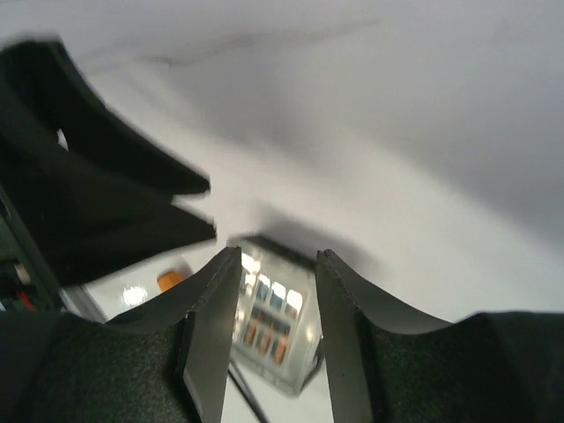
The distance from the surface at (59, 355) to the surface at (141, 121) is 35.1 centimetres.
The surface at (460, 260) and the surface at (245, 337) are 15.2 centimetres apart.
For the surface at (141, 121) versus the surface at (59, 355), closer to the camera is the surface at (59, 355).
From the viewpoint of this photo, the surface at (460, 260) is 20.8 centimetres away.
